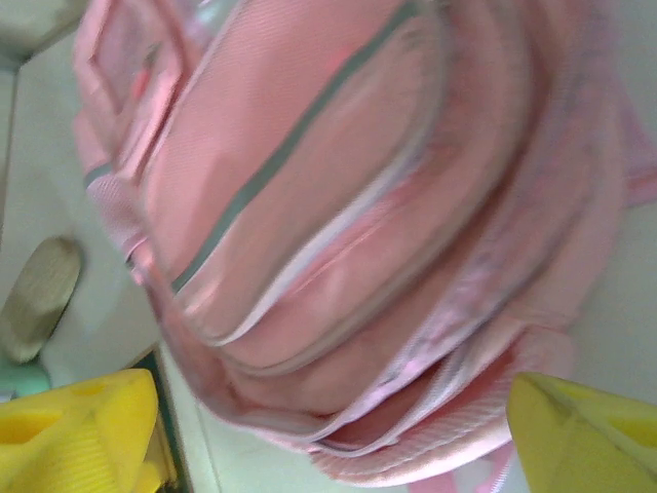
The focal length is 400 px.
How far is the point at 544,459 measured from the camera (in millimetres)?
79

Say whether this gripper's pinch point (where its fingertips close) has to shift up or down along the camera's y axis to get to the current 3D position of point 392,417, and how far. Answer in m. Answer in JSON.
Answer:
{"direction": "down", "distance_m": 0.043}

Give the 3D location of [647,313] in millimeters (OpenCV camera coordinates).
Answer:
(146, 31, 181)

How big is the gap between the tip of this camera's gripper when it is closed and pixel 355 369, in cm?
10.3

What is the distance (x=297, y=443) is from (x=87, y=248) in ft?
1.13

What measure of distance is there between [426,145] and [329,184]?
0.04 metres

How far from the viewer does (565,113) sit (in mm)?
139

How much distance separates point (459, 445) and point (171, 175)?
0.23 m

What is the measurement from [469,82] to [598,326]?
5.13 inches

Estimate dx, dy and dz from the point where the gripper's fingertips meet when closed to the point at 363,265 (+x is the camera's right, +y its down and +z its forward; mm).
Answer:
(15, -25, 82)

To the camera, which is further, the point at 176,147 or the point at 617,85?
the point at 176,147

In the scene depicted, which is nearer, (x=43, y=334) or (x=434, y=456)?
(x=434, y=456)

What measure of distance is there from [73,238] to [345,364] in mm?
395

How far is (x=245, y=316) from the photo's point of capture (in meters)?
0.20

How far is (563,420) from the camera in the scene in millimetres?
74

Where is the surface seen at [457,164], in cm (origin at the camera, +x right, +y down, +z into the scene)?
(5.1, -3.1, 15.4)

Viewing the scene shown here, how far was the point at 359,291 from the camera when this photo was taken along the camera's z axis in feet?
0.59

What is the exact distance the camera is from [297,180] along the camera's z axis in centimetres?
18.3

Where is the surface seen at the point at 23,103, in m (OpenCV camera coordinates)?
(-0.433, -0.203, 0.571)

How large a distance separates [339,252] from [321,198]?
0.084 ft

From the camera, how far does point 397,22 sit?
154 mm

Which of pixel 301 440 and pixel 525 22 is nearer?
pixel 525 22

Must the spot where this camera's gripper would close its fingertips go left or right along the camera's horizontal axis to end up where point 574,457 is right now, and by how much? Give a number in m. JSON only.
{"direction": "right", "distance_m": 0.042}

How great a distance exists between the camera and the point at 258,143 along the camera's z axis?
0.21 meters

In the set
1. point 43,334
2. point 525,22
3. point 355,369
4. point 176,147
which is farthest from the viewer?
point 43,334

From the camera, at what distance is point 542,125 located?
14.0 cm

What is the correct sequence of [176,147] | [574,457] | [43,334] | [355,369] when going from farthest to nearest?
[43,334]
[176,147]
[355,369]
[574,457]
